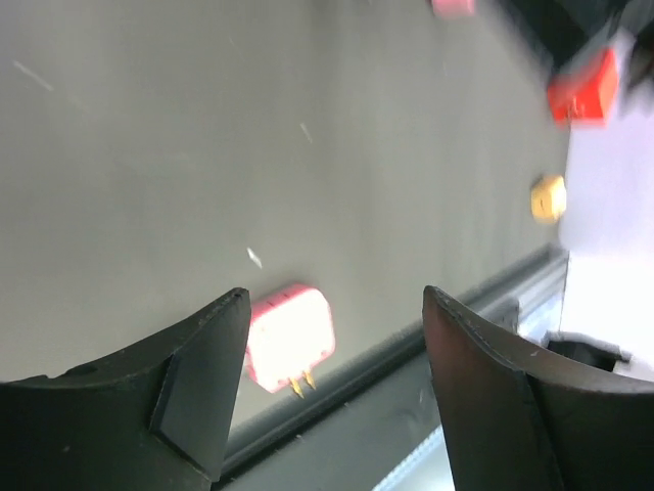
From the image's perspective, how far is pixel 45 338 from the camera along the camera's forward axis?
18.9 cm

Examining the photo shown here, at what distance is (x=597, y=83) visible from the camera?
0.48m

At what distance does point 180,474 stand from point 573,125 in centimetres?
67.6

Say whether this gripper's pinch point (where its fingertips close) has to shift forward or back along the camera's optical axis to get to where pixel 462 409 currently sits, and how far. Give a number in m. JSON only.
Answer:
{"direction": "back", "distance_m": 0.049}

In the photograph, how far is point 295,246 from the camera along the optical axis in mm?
280

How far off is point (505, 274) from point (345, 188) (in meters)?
0.32

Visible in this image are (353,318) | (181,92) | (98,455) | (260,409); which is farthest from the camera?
(353,318)

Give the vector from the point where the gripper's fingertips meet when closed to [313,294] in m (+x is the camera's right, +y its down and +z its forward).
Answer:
(-0.014, 0.015, 0.134)

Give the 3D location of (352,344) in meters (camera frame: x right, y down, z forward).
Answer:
(0.017, 0.084, 0.341)

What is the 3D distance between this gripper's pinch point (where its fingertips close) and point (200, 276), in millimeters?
118

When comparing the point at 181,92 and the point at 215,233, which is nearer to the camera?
the point at 181,92

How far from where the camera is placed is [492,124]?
43.0cm

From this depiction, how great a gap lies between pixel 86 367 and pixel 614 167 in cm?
73.1

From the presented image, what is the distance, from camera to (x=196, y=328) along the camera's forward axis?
0.10m

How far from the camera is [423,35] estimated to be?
0.33 metres

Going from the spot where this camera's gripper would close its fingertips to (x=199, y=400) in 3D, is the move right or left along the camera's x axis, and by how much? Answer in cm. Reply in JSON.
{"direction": "left", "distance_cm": 3.4}

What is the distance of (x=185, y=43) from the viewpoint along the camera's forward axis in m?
0.21

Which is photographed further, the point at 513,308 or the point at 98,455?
the point at 513,308

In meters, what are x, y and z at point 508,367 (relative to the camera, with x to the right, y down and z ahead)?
(0.034, 0.023, 0.076)

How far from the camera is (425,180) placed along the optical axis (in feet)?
1.21

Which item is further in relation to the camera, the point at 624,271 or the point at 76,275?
the point at 624,271

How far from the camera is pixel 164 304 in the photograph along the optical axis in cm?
22.5

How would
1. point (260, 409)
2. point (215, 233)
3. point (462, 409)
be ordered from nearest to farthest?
point (462, 409) < point (215, 233) < point (260, 409)

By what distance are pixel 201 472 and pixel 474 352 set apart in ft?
0.24

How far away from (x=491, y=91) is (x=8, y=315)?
43.8cm

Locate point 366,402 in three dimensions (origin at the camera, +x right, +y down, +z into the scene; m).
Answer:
(0.032, 0.145, 0.369)

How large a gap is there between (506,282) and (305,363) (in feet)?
1.19
